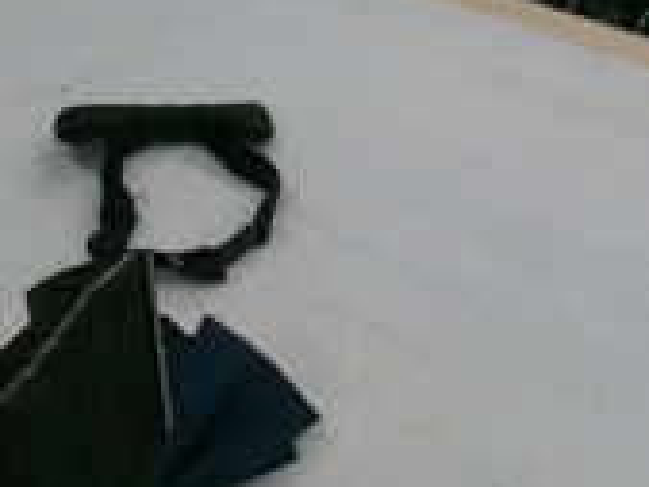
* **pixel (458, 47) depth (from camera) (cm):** 46.8
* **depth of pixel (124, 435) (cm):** 9.1
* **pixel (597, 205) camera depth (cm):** 35.1
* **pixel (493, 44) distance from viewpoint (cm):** 46.8
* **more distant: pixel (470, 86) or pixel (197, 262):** pixel (470, 86)
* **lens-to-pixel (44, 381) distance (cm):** 7.6
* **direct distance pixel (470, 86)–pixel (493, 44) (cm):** 4.9
